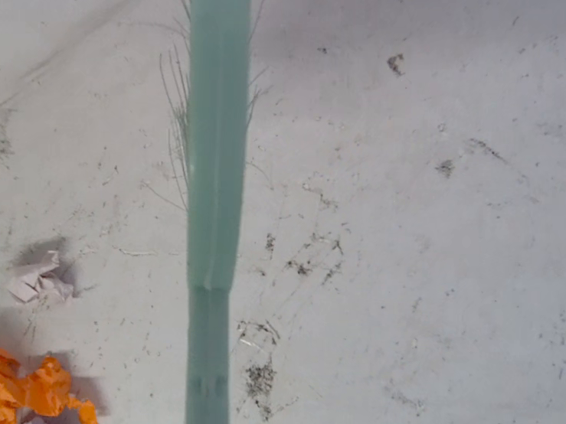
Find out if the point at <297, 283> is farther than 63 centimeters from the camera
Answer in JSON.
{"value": false}
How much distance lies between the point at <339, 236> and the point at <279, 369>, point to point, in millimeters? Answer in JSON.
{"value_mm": 72}
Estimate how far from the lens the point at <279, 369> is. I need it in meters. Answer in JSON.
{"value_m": 0.272}
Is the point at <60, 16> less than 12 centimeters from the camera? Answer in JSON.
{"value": false}
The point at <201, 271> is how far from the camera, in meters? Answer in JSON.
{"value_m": 0.094}
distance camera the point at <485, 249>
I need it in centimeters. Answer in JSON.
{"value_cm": 28.1}
